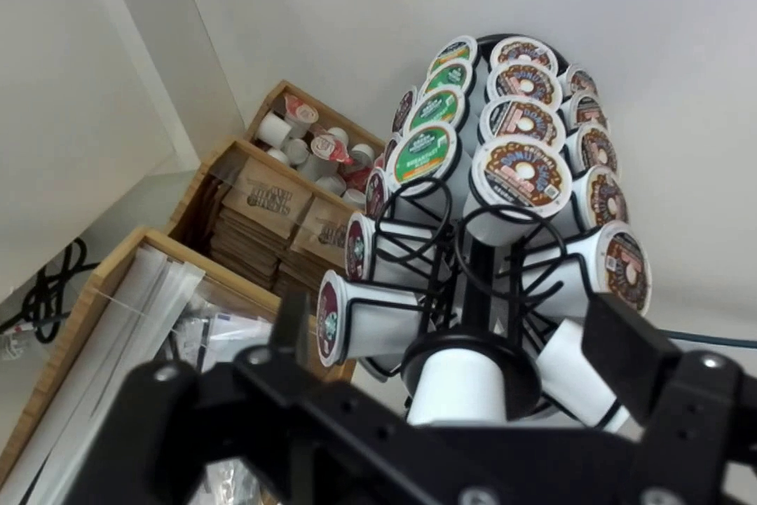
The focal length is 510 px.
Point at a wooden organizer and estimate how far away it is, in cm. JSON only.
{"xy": [235, 293], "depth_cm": 34.2}
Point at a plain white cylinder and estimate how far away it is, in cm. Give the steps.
Location: (459, 395)
Edge pixels: (417, 387), (503, 386)
Apparent size = √((503 − 417)² + (387 − 386)²) = 86 px
Actual size ≈ 3.7 cm
Depth = focal length × actual size / apparent size = 510 × 3.7 / 86 = 21.9 cm
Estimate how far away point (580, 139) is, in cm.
31.8
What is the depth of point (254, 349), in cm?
11.6
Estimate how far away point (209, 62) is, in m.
0.529
